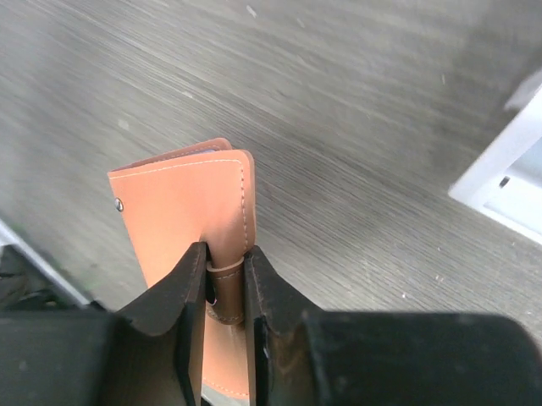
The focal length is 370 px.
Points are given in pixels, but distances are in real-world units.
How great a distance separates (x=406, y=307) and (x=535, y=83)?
5.40 inches

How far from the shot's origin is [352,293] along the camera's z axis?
24.3 centimetres

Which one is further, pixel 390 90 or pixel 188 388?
pixel 390 90

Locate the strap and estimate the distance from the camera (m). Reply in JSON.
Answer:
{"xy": [224, 283], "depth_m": 0.128}

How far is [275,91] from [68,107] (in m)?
0.200

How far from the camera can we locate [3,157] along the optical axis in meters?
0.359

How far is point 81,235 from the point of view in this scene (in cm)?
32.9

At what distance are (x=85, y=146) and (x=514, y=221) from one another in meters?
0.313

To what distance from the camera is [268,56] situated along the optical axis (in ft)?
0.795

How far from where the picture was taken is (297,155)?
0.244m

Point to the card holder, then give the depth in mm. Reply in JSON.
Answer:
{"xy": [174, 198], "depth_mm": 139}

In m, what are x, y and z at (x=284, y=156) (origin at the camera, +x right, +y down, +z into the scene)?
(0.008, -0.031, 0.248)

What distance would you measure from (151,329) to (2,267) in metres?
0.406

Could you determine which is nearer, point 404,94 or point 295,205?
point 404,94

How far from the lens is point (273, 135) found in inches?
9.79

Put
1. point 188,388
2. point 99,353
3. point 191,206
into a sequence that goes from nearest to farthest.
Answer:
1. point 99,353
2. point 188,388
3. point 191,206

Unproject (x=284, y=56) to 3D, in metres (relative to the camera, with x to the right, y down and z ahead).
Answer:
(0.008, -0.095, 0.239)

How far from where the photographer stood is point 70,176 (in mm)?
325

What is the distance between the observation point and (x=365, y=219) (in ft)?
0.767
